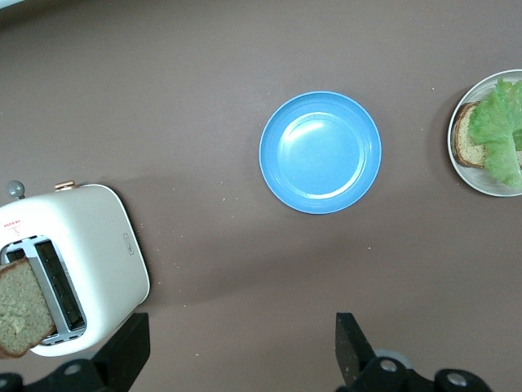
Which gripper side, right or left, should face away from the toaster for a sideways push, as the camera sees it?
right
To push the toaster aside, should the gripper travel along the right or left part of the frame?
left
